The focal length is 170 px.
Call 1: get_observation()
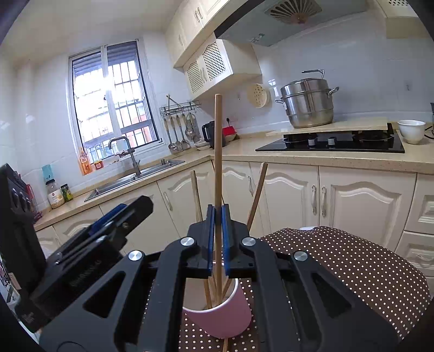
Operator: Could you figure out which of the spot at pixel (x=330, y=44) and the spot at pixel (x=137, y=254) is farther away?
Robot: The spot at pixel (x=330, y=44).
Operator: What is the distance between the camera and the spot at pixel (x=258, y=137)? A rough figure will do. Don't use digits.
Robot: One hundred forty-three centimetres.
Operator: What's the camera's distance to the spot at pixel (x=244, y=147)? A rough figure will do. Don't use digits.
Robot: One hundred fourteen centimetres.
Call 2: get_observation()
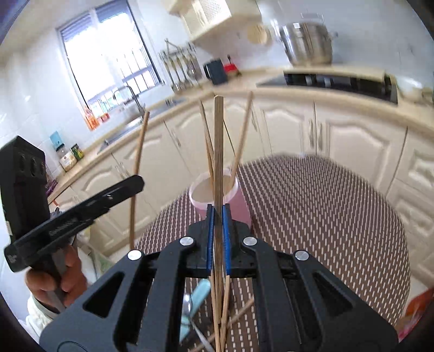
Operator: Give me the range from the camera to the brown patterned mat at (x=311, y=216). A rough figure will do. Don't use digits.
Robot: Twenty-seven centimetres.
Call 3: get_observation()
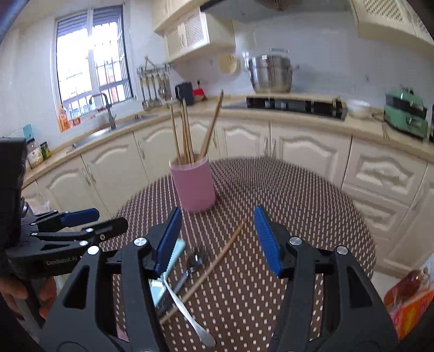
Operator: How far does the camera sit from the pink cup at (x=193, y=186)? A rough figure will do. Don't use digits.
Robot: Thirty-two centimetres.
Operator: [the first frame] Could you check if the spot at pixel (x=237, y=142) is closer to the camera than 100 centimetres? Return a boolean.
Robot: False
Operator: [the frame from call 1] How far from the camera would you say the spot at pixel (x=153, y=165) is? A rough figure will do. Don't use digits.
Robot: One hundred fifty-one centimetres.
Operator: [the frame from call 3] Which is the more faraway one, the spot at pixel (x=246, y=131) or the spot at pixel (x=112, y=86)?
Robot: The spot at pixel (x=112, y=86).
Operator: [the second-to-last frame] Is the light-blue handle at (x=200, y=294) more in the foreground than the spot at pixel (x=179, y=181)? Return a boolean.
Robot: True
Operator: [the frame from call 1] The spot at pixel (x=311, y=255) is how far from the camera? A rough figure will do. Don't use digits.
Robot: Twenty-five centimetres.
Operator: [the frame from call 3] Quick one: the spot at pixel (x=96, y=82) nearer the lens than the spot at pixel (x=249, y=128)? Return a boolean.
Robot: False
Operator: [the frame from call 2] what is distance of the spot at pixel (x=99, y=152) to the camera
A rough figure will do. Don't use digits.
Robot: Ninety-seven centimetres.
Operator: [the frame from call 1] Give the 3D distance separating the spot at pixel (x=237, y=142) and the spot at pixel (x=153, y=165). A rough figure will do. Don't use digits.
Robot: Eighty-one centimetres.
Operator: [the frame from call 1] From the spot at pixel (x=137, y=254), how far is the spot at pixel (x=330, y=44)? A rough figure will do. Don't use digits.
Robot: One hundred twenty-seven centimetres.
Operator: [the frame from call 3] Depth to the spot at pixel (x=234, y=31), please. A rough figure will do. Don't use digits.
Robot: One hundred eighteen centimetres.
